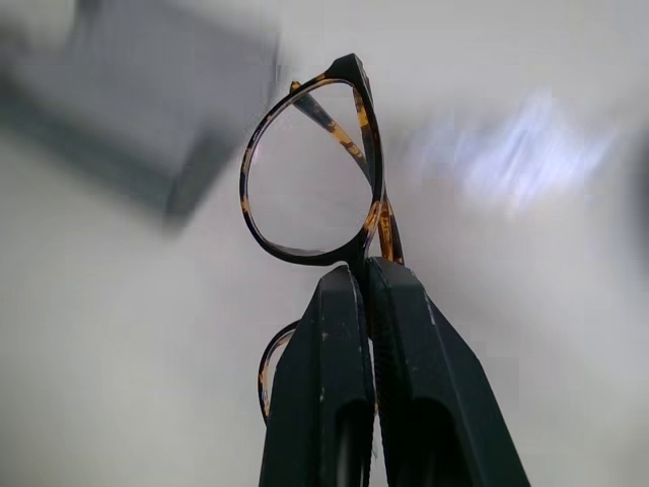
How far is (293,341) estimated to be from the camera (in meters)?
0.068

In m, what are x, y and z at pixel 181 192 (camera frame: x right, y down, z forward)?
(-0.080, -0.029, 0.229)

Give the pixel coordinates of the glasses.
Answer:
(313, 166)

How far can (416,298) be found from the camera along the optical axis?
0.240ft

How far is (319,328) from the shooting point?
2.65 inches

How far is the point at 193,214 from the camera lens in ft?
0.727

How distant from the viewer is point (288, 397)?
60 millimetres

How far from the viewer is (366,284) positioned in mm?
89

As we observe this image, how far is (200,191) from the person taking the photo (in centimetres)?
22.7

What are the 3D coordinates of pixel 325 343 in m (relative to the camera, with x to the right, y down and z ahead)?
(0.001, 0.016, 0.064)

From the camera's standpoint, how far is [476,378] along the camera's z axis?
63 millimetres
